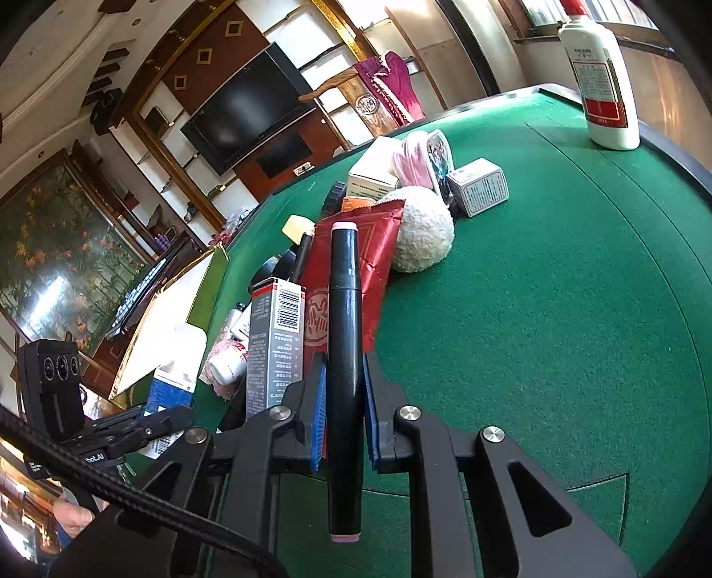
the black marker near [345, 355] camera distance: 0.10 metres
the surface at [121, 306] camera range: 1.61 metres
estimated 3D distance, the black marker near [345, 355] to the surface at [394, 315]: 0.10 metres
